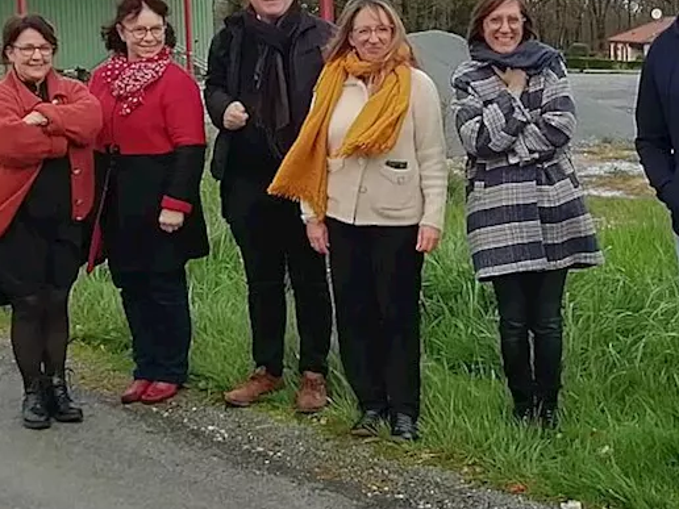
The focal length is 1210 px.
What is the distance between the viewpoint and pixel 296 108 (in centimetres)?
481

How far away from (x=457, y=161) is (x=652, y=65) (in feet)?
22.8

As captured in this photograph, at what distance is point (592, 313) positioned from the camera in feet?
18.1

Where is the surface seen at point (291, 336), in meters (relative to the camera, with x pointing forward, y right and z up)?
(5.80, -0.23, -0.39)

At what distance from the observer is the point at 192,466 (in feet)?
14.5

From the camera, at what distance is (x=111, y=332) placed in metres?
6.04

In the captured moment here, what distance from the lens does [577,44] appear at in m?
63.8

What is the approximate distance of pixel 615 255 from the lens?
651 centimetres

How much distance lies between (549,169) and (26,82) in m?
2.07

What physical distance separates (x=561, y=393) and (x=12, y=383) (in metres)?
2.45

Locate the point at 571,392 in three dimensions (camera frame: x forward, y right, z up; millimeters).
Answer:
(4814, 920, -546)

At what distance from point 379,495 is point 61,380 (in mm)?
1593

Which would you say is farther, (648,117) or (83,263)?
(83,263)

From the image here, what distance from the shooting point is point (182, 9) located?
26.9 metres

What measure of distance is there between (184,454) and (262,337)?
30.4 inches

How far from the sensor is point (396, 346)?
183 inches

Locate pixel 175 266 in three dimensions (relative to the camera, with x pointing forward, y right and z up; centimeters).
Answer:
(511, -69, -5)

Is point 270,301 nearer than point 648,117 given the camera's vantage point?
No

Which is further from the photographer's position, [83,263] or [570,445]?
[83,263]

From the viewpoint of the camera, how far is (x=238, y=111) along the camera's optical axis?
475 centimetres

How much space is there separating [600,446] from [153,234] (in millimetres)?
1997
